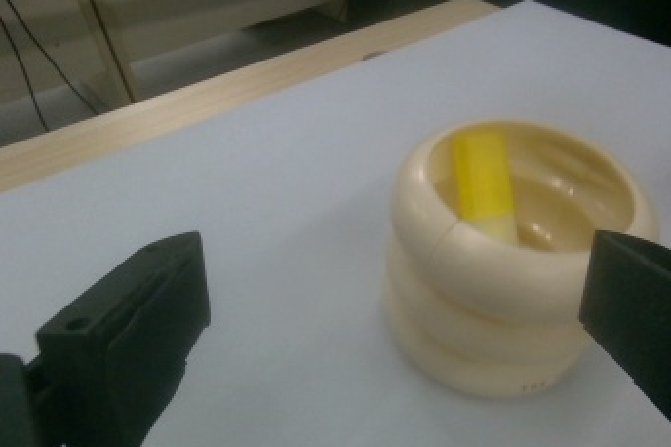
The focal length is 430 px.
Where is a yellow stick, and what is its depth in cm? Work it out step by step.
Location: (480, 182)
Edges: (457, 190), (511, 184)
Size in pixels = √((511 - 457)² + (190 - 184)²) = 54 px
Actual size ≈ 2.6 cm
Depth = focal length × actual size / size in pixels = 430 × 2.6 / 54 = 20.7 cm
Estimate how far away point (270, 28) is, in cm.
207.0
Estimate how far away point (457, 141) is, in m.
0.188
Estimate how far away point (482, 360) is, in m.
0.175
